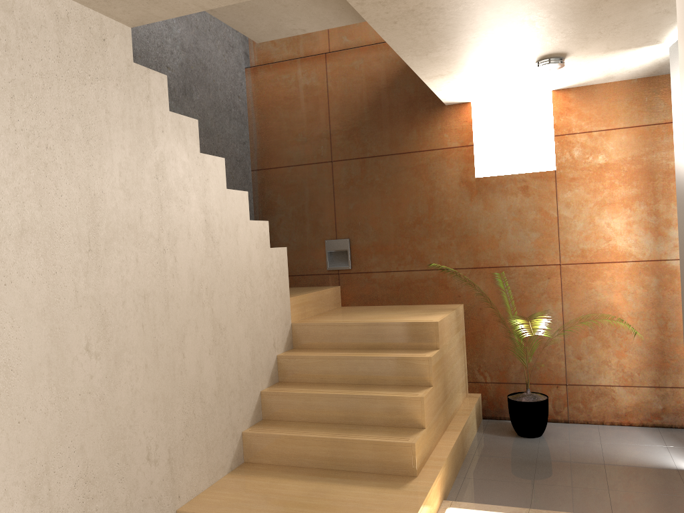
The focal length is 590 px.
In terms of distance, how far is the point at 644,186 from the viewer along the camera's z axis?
4.27 meters

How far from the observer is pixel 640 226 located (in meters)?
4.29

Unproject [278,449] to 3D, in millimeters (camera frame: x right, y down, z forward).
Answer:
(-369, 1118, 3424)

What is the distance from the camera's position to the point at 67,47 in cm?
240

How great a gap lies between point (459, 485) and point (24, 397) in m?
2.43

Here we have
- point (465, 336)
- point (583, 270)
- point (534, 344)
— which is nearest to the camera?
point (534, 344)

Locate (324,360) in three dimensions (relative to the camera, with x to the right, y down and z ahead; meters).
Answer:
(-0.11, 0.67, 3.84)

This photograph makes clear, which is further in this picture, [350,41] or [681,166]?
[350,41]

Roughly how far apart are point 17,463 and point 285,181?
354 centimetres

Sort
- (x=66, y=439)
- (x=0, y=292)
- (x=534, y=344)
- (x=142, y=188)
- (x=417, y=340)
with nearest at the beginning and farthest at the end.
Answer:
(x=0, y=292) < (x=66, y=439) < (x=142, y=188) < (x=417, y=340) < (x=534, y=344)

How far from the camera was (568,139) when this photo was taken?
443 centimetres

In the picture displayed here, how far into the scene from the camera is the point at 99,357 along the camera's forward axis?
8.14ft

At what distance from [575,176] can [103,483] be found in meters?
3.71

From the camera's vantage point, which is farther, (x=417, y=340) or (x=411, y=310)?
(x=411, y=310)

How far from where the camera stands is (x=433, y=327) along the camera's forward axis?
3.84 metres

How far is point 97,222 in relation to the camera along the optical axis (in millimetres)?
2510

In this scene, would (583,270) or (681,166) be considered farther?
(583,270)

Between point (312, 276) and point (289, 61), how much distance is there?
1.90 meters

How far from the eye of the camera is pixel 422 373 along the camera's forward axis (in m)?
3.62

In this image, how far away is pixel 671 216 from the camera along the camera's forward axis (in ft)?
13.8

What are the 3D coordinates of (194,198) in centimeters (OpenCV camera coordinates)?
(-79, -31, 318)

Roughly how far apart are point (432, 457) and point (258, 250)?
164cm

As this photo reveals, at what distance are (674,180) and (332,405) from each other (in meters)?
2.88
